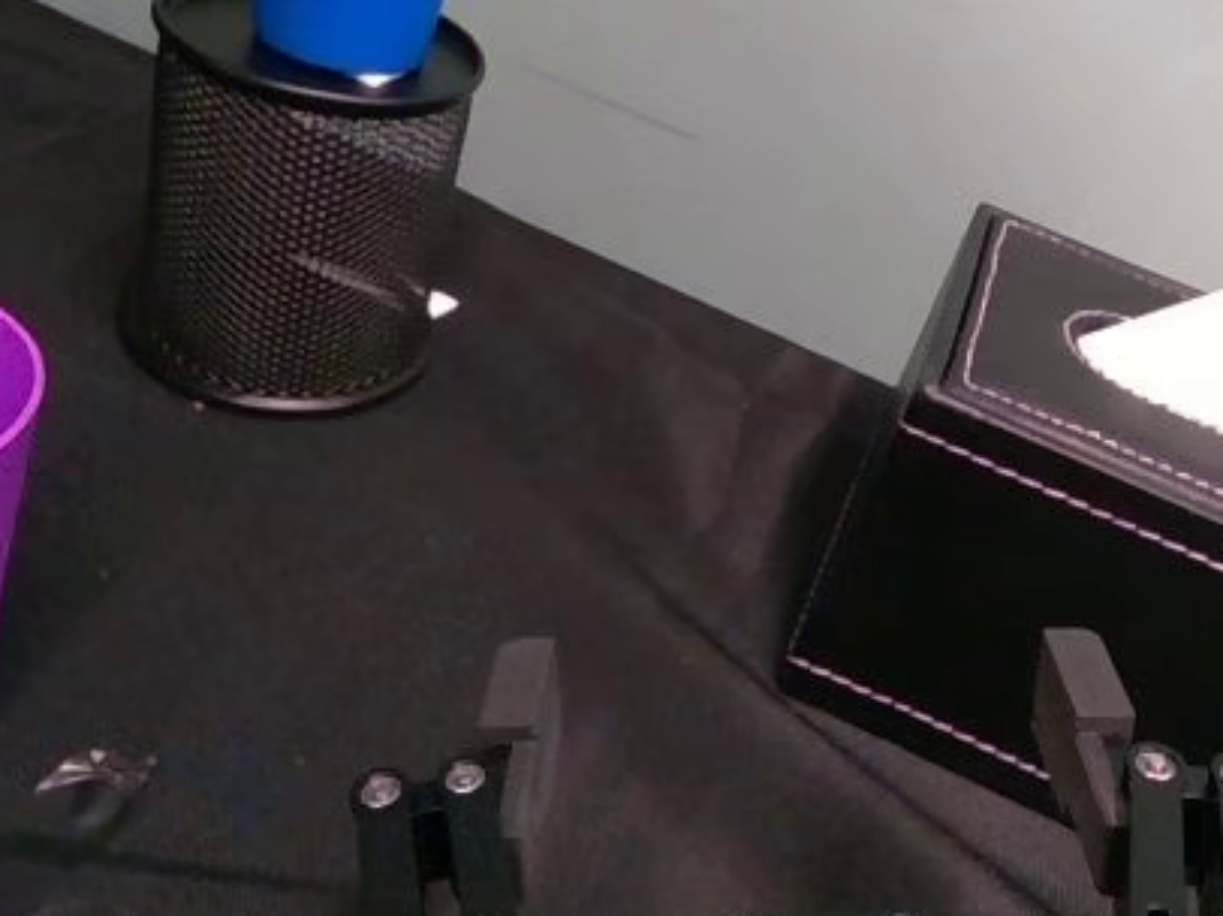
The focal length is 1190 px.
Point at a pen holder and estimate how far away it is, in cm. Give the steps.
Location: (302, 179)
Opposite edges: (150, 170), (440, 227)
Span in pixels = sqrt((440 - 150)^2 + (227 - 170)^2) = 296 px
Real span ≈ 7.5 cm
Depth = focal length * real span / span in pixels = 1190 * 7.5 / 296 = 30.2 cm
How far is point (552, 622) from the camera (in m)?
0.288
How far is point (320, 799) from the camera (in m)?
0.231
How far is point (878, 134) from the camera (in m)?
0.681
